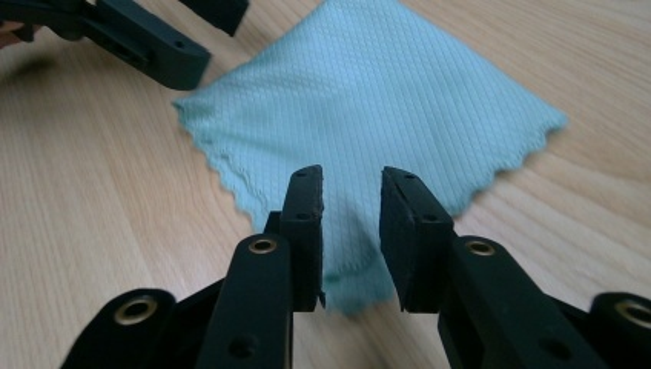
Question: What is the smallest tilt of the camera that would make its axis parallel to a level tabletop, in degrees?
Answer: 58

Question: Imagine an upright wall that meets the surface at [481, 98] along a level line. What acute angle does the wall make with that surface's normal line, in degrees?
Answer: 1

